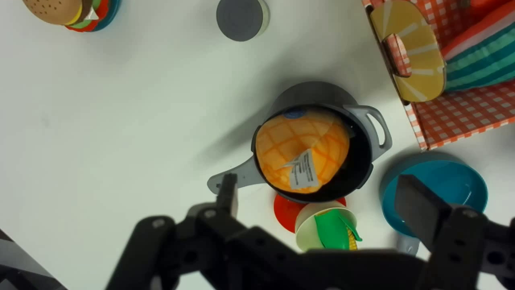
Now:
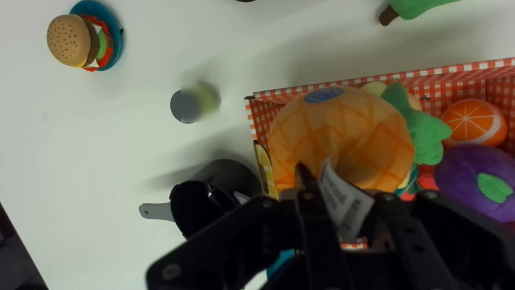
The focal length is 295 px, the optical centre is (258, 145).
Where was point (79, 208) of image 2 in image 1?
[126, 221]
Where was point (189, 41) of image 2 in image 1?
out of view
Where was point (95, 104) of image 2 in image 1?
[107, 80]
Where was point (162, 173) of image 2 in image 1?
[218, 138]
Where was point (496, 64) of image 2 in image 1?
out of view
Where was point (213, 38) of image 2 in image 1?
out of view
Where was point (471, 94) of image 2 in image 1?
out of view
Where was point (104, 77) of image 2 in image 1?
[109, 38]
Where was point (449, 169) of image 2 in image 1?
out of view
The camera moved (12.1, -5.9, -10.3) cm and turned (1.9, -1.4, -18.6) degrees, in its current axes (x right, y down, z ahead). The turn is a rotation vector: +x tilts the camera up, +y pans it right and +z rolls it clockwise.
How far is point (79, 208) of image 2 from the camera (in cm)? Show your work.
Match in image 1: (126, 221)
Lens distortion: small
With the camera's turn undone = (126, 221) rotated by (-1.9, 1.4, 18.6) degrees = (115, 186)
Parallax in x = 115 - 79 = 36 px
Pixels from centre = 115 - 258 = -143 px
Depth = (focal length · move right - pixels from centre · move ahead) / parallax = (295 · 12.1 - (-143) · (-10.3)) / 36 = (3569.5 - 1472.9) / 36 = 2096.6 / 36 = 58.2 cm
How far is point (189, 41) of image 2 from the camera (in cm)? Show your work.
Match in image 1: out of view, so can't triangulate
Depth ≈ 41.0 cm
